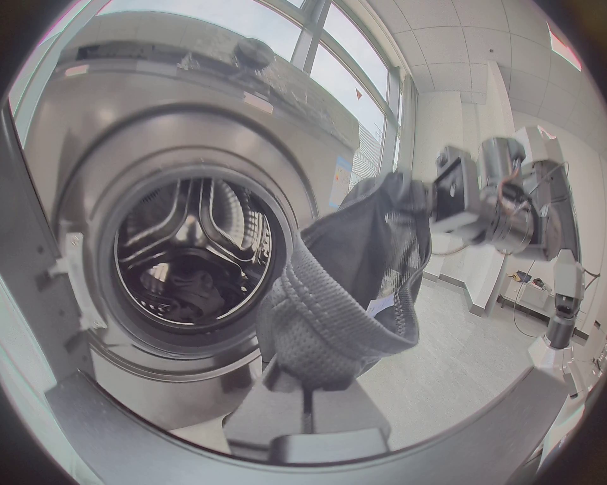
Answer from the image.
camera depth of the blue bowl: no blue bowl in view
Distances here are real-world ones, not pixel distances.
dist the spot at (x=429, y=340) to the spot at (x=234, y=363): 113.1 cm
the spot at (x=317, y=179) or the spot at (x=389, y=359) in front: the spot at (x=317, y=179)
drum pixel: (x=189, y=253)
